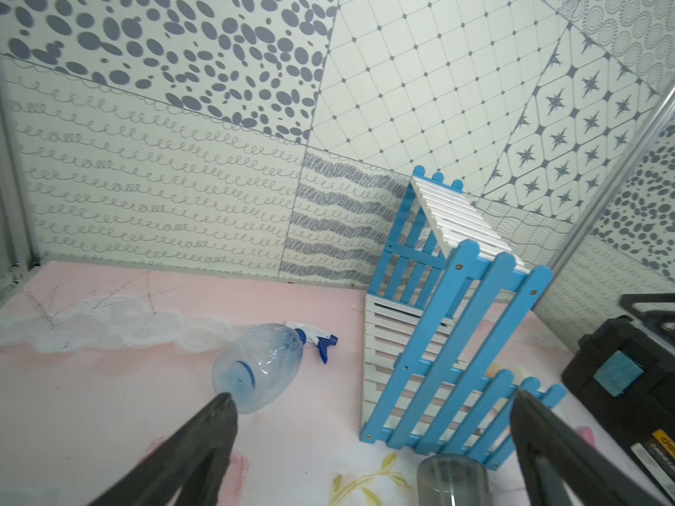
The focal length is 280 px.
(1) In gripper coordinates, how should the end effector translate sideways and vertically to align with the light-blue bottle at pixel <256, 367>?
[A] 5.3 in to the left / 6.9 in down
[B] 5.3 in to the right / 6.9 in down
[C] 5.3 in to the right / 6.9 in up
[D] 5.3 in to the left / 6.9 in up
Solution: A
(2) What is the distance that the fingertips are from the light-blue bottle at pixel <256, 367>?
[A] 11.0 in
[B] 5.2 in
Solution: A
